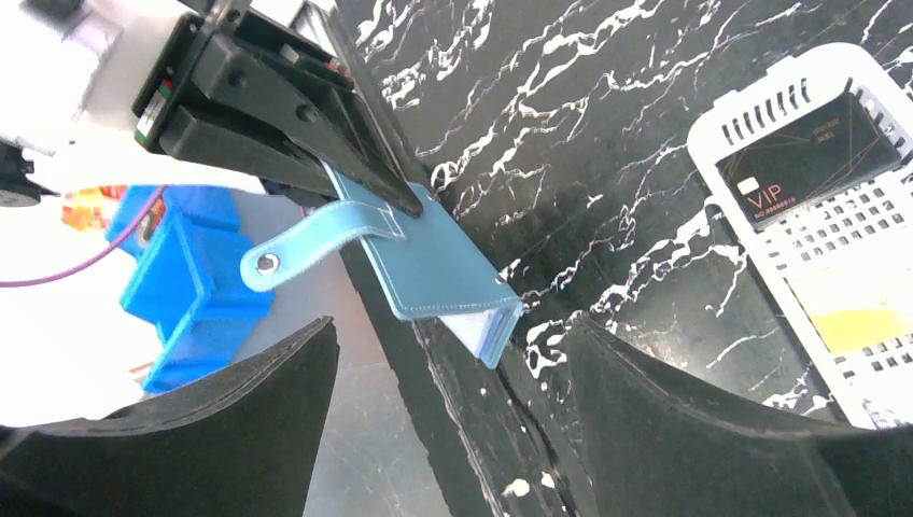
the black VIP card located at (828, 151) separation from fingertips (cm): 30
